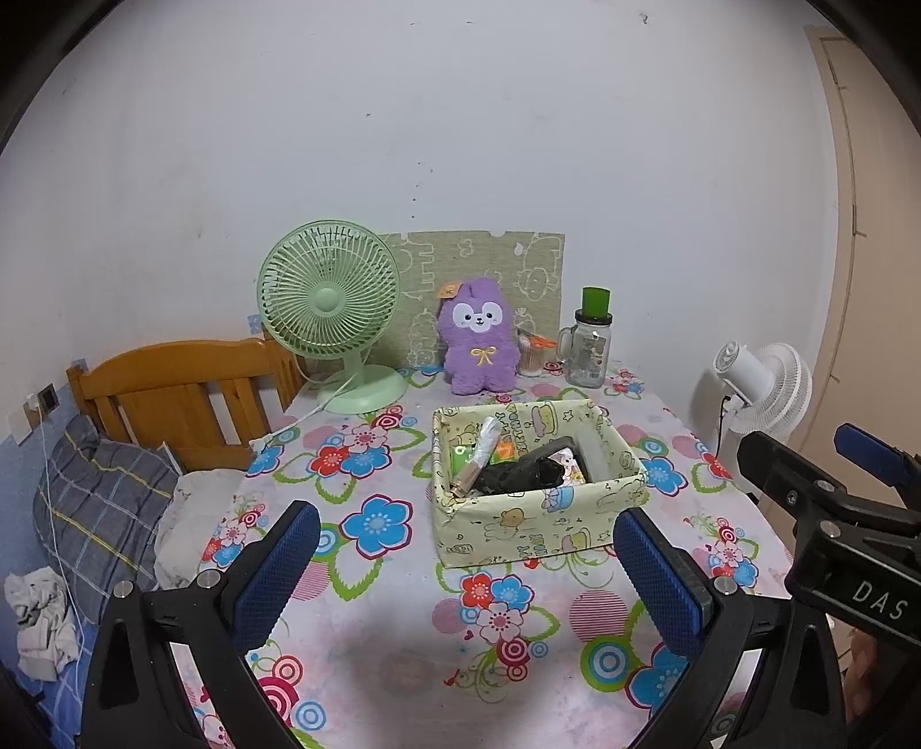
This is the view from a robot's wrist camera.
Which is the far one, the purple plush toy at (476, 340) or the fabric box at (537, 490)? The purple plush toy
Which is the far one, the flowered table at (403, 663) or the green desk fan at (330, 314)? The green desk fan
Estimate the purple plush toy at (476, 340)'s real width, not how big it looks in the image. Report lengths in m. 0.132 m
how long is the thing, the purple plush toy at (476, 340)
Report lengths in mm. 217 mm
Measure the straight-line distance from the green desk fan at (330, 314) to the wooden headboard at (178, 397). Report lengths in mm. 605 mm
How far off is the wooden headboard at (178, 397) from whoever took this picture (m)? 0.693 m
